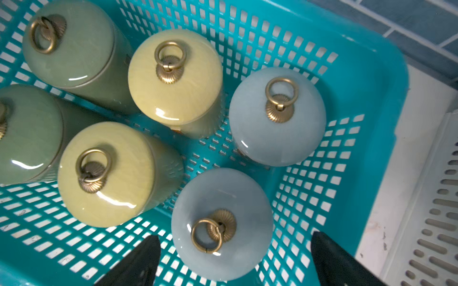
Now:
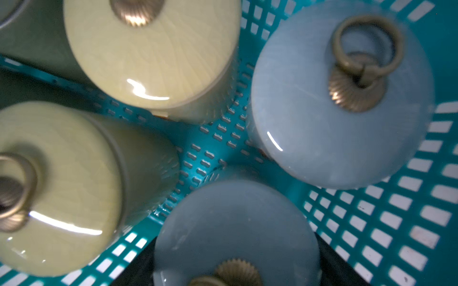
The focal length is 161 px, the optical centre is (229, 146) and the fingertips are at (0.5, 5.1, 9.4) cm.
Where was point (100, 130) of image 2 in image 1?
[143, 137]
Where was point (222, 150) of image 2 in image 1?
[215, 157]
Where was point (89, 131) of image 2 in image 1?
[138, 137]
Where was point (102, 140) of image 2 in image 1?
[144, 142]
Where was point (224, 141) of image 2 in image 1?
[217, 151]
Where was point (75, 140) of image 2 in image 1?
[131, 141]
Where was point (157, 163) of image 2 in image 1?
[167, 165]
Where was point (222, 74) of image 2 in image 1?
[213, 106]
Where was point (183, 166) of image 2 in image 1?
[186, 169]
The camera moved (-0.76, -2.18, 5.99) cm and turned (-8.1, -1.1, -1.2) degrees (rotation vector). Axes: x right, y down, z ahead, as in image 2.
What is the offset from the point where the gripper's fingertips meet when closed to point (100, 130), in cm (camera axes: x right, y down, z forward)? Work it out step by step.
Match in image 1: (143, 137)
Lens distortion: small
Without the rotation = (143, 137) rotated by (8.1, 1.1, 1.2) degrees = (146, 112)
Disparity in x = 146 − 100 = 46 px
Pixels from centre = 146 − 229 = -83 px
Depth = (focal length × move right − pixels from centre × move ahead) / disparity = (161 × (-0.76) − (-83) × 5.99) / 46 = (-122.36 − (-497.17)) / 46 = 374.81 / 46 = 8.1 cm
Right of the camera = (x − centre x) × depth / focal length = (100 − 229) × 8.1 / 161 = -6.5 cm
Down from the camera = (y − centre y) × depth / focal length = (130 − 146) × 8.1 / 161 = -0.8 cm
Offset = (right, down, depth) − fingertips = (-6.5, -0.8, 8.1) − (0.5, 5.1, 9.4) = (-7.0, -5.9, -1.3) cm
Between the fingers? no
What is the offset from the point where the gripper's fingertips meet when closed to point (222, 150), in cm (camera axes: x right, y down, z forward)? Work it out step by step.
Match in image 1: (215, 157)
Lens distortion: small
Without the rotation = (215, 157) rotated by (8.1, 1.1, 1.2) degrees = (218, 134)
Disparity in y = 134 − 150 = -16 px
Pixels from centre = 134 − 146 = -12 px
Depth = (focal length × move down − pixels from centre × move ahead) / disparity = (161 × (-2.18) − (-12) × 5.99) / (-16) = (-350.98 − (-71.88)) / (-16) = -279.1 / (-16) = 17.4 cm
Right of the camera = (x − centre x) × depth / focal length = (222 − 229) × 17.4 / 161 = -0.8 cm
Down from the camera = (y − centre y) × depth / focal length = (150 − 146) × 17.4 / 161 = 0.4 cm
Offset = (right, down, depth) − fingertips = (-0.8, 0.4, 17.4) − (0.5, 5.1, 9.4) = (-1.3, -4.7, 8.0) cm
Between the fingers? no
